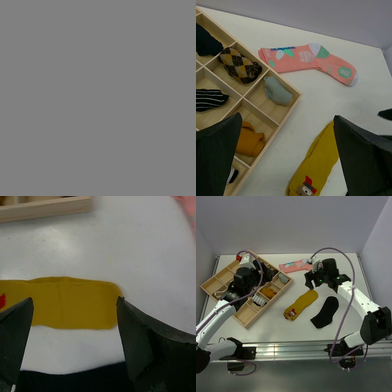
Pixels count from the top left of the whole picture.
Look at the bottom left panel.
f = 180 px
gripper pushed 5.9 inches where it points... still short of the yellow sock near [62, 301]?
no
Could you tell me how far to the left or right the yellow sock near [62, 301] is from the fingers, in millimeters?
25 millimeters left to line up with the yellow sock near [62, 301].
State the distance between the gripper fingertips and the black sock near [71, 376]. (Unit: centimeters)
It's 21.8 centimeters.
